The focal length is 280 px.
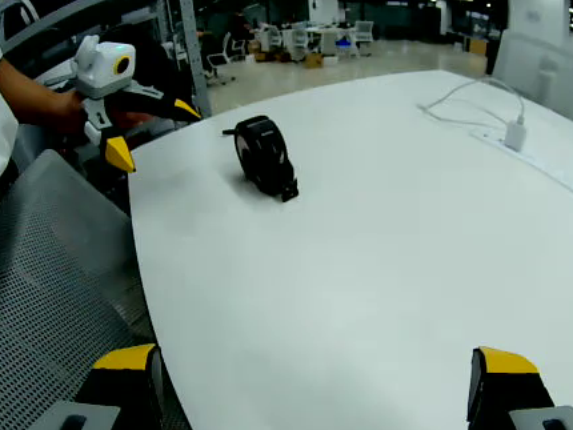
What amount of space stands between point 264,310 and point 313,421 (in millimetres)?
98

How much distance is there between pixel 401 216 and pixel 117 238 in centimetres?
34.9

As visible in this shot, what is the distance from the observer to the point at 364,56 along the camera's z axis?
3.77 metres

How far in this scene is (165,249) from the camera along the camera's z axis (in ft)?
0.95

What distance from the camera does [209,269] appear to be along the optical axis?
0.858ft

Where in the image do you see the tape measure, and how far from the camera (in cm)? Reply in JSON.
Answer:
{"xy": [265, 153], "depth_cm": 31.7}

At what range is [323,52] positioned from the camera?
346.8 centimetres

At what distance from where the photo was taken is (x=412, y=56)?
143.19 inches

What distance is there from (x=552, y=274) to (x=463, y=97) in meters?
0.62

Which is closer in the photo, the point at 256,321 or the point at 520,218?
the point at 256,321

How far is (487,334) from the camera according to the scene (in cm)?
16.8

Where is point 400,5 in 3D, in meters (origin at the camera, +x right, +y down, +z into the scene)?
(2.041, -3.994, 3.944)

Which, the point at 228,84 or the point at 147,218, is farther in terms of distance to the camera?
the point at 228,84

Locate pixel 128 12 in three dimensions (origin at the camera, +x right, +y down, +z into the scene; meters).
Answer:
(-0.810, -0.974, 0.957)

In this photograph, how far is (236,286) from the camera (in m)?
0.24

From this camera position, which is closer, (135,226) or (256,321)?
(256,321)

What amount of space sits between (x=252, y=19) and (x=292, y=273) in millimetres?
5422

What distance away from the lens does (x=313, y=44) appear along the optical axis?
3484mm
